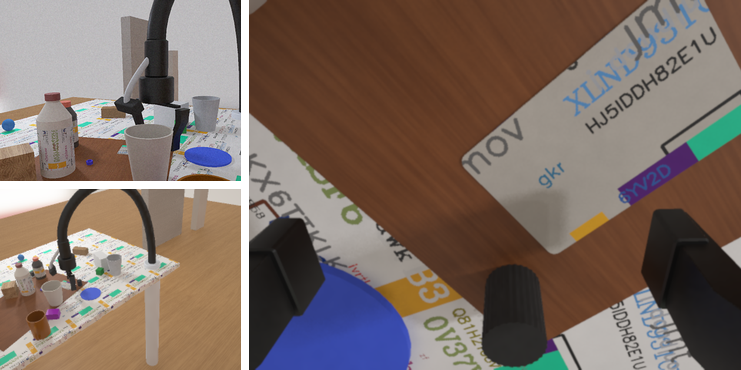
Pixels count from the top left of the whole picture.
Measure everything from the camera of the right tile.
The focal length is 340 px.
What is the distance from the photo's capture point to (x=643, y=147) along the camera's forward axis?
0.375 ft

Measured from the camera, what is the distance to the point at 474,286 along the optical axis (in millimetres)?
145

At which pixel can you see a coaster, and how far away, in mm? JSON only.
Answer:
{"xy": [343, 330], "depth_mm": 153}

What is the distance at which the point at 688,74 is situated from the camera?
0.103 m

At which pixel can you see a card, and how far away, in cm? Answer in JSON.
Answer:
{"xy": [616, 123], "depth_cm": 11.1}

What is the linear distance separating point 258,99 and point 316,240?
0.055m

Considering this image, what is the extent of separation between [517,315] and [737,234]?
91mm

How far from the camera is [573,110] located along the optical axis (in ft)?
0.358

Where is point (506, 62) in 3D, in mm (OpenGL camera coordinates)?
(3, 37, -104)

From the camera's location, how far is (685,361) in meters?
0.164

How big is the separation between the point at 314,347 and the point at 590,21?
6.78 inches

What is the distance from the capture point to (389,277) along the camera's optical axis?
14.4cm

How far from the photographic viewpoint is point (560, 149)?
0.115 metres

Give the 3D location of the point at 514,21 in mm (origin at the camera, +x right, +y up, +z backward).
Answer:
(6, 47, -99)

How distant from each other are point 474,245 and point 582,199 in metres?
0.045

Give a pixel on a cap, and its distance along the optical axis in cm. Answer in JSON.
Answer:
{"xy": [513, 317], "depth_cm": 11.5}

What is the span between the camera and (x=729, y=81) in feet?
0.341

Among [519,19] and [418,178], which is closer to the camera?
[519,19]
